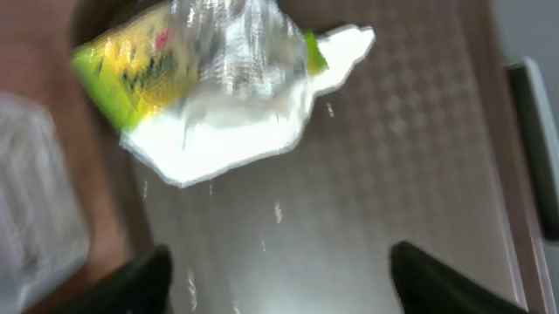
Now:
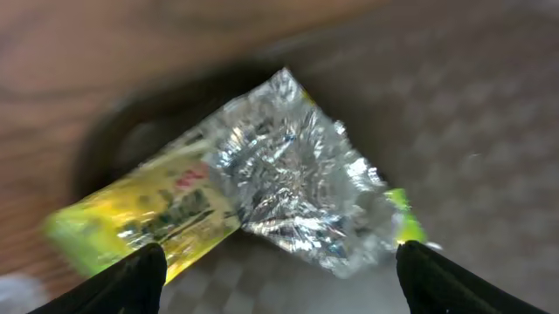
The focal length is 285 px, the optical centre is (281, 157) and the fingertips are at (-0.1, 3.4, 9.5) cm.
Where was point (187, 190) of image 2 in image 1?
[164, 46]
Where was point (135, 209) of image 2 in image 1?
[128, 57]
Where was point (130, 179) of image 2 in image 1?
[124, 33]
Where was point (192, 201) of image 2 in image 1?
[167, 56]
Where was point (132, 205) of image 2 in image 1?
[126, 53]
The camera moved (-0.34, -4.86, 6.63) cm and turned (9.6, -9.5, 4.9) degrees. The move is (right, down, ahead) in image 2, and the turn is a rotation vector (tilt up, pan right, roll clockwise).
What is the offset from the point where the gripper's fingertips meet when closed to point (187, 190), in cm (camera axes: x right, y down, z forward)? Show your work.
Match in image 1: (164, 46)
Lens distortion: small
With the camera's turn undone = (164, 46) rotated by (-9.6, 9.5, -4.9) degrees = (214, 110)
Shift in y = 110 - 190 = -80 px
Pixels from centre = 110 - 157 = -47 px
Depth = (focal length * move down - pixels from centre * move ahead) / shift = (285 * (-4.86) - (-47) * 6.63) / (-80) = (-1385.1 - (-311.61)) / (-80) = -1073.49 / (-80) = 13.4 cm
Right of the camera = (x - centre x) * depth / focal length = (187 - 281) * 13.4 / 285 = -4.4 cm
Down from the camera = (y - centre y) * depth / focal length = (190 - 157) * 13.4 / 285 = 1.6 cm
From the fingertips = (right, down, depth) - fingertips = (-4.4, 1.6, 13.4) - (-0.1, 3.4, 9.5) = (-4.3, -1.8, 3.9) cm
If I closed now, would that point be between the fingertips? no
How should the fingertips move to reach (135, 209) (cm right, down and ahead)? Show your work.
Match in image 1: (128, 57)
Lens distortion: small
With the camera's turn undone = (128, 57) rotated by (-9.6, 9.5, -4.9) degrees = (184, 123)
Shift in y = 123 - 209 = -86 px
Pixels from centre = 123 - 157 = -34 px
Depth = (focal length * move down - pixels from centre * move ahead) / shift = (285 * (-4.86) - (-34) * 6.63) / (-86) = (-1385.1 - (-225.42)) / (-86) = -1159.68 / (-86) = 13.5 cm
Right of the camera = (x - centre x) * depth / focal length = (135 - 281) * 13.5 / 285 = -6.9 cm
Down from the camera = (y - centre y) * depth / focal length = (209 - 157) * 13.5 / 285 = 2.5 cm
From the fingertips = (right, down, depth) - fingertips = (-6.9, 2.5, 13.5) - (-0.1, 3.4, 9.5) = (-6.8, -0.9, 4.0) cm
If I closed now, would that point be between the fingertips? no
